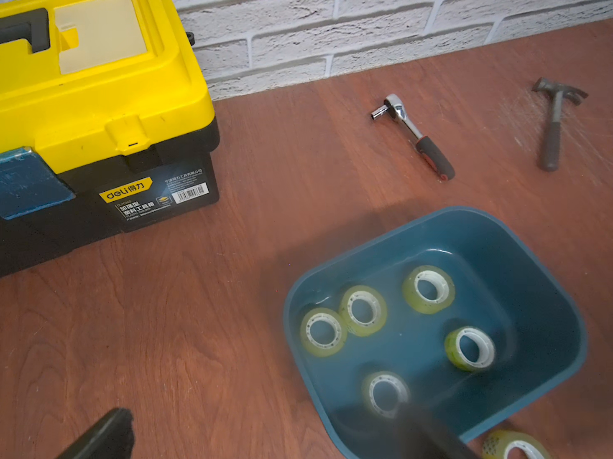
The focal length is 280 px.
What is the depth gap between the gripper fingertips and the box @ (549, 328), along the approach direction only? No need to be exact.
Answer:
14 cm.
Where does the box @ (549, 328) sit, left or right, with respect to the gripper?
Answer:
Right.
